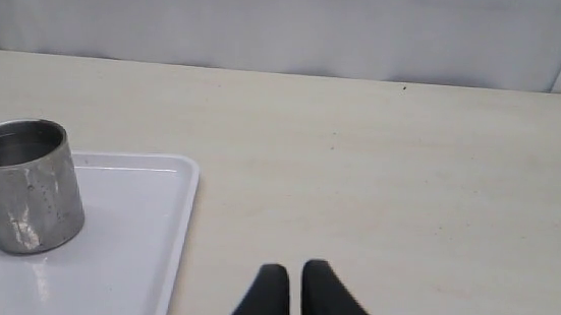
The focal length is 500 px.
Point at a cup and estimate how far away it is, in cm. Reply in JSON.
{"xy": [24, 185], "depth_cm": 36.0}
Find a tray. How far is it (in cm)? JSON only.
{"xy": [73, 314], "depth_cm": 34.3}
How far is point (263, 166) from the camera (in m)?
0.510
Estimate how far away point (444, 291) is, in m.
0.377
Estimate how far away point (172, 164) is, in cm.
49.7
